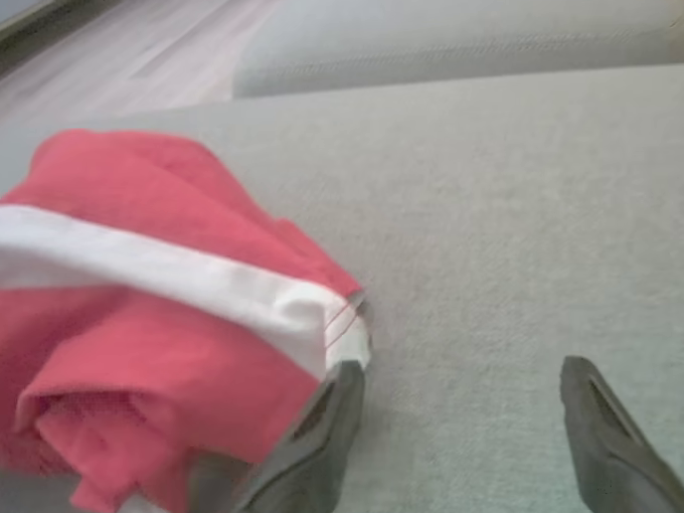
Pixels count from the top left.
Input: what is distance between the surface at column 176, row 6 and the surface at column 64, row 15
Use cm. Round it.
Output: 80 cm
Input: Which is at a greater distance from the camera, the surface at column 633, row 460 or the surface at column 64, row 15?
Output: the surface at column 64, row 15
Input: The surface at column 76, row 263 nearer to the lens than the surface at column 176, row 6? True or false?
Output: true
